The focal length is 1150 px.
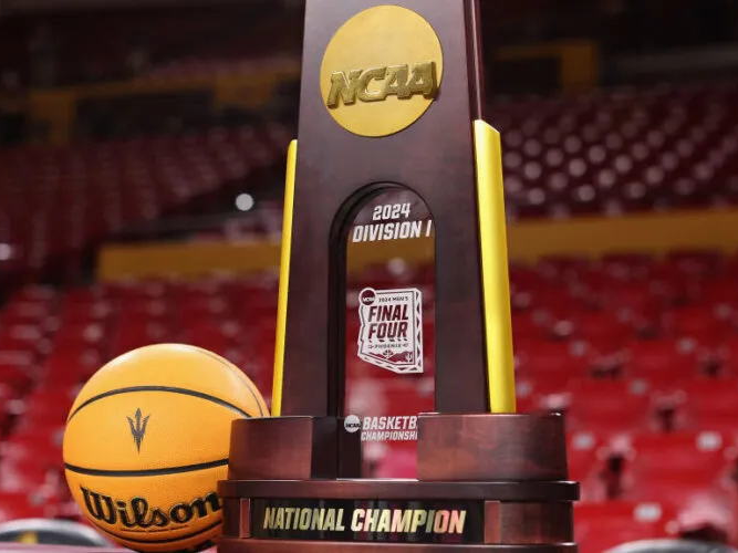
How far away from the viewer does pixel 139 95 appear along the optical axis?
533 inches

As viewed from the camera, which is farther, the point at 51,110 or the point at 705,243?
the point at 51,110

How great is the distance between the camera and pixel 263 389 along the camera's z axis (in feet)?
15.9

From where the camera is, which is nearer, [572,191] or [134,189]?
[572,191]

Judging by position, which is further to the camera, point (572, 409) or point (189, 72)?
point (189, 72)

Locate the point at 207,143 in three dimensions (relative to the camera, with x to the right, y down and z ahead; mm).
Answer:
(-1645, -1357, 11717)

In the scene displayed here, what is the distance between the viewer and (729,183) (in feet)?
25.5

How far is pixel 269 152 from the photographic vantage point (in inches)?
425

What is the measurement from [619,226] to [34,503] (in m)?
4.73

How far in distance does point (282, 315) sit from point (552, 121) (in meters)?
9.04

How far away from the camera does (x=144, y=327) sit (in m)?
6.40

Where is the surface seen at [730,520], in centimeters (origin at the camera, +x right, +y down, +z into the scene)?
(109, 74, 352)

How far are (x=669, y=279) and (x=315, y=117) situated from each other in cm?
519

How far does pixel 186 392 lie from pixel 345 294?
0.86 ft

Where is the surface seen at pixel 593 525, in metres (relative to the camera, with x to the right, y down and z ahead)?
(0.56, 0.62, 2.90)

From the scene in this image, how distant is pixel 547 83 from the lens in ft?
40.5

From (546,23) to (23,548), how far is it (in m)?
12.0

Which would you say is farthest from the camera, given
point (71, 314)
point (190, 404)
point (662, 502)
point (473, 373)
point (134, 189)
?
point (134, 189)

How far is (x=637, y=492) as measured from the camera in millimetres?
3766

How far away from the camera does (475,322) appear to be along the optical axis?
1.24m

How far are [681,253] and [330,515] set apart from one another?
19.4ft

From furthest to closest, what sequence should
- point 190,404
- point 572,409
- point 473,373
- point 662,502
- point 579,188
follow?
point 579,188 > point 572,409 > point 662,502 > point 190,404 > point 473,373

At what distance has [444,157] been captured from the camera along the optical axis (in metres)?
1.28
